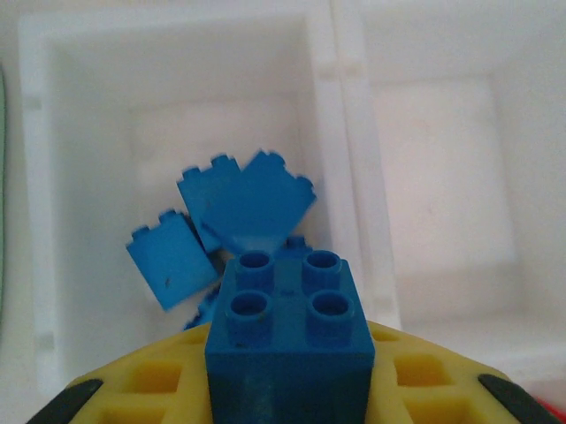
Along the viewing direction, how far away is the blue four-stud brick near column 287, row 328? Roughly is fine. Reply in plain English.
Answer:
The blue four-stud brick near column 287, row 328 lies at roughly 0.07 m from the camera.
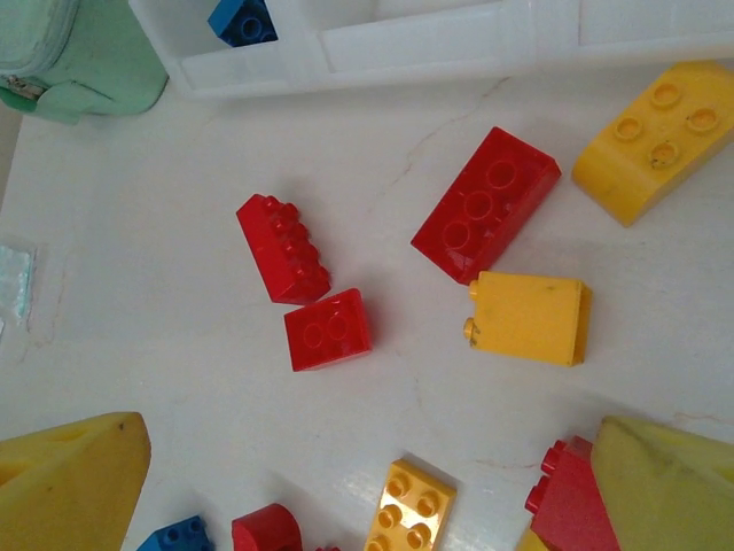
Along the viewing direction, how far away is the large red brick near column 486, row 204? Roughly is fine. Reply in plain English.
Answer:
The large red brick near column 486, row 204 lies at roughly 0.20 m from the camera.
